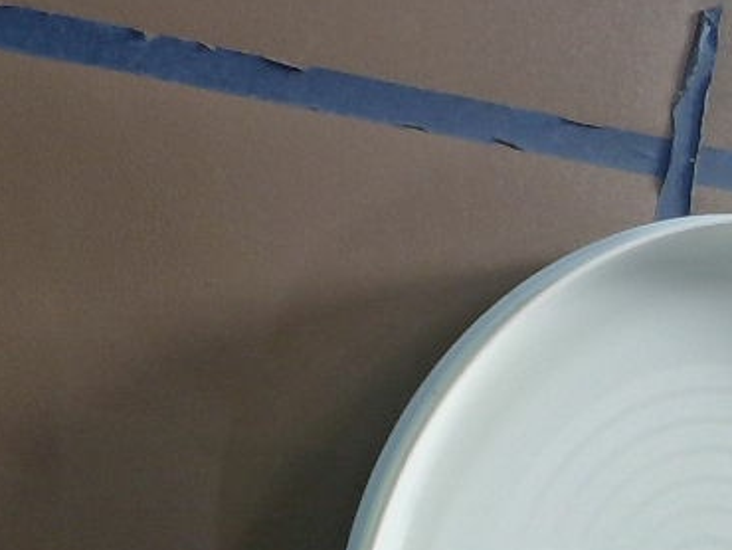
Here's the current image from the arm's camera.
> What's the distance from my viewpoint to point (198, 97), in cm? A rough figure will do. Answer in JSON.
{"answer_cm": 20}
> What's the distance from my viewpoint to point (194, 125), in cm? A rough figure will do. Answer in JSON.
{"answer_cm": 20}
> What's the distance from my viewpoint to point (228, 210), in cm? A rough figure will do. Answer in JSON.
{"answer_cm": 20}
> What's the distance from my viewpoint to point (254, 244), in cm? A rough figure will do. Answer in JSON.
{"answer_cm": 20}
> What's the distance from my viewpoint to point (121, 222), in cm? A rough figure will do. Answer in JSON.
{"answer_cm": 19}
